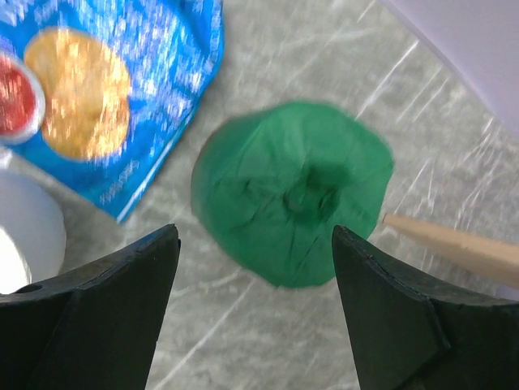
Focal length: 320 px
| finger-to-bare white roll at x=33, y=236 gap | 11.3 centimetres |
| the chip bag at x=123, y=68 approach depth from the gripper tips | 11.6 centimetres |
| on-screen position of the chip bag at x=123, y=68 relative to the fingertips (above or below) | above |
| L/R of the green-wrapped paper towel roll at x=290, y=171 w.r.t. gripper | right |
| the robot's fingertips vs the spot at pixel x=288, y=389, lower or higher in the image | higher |
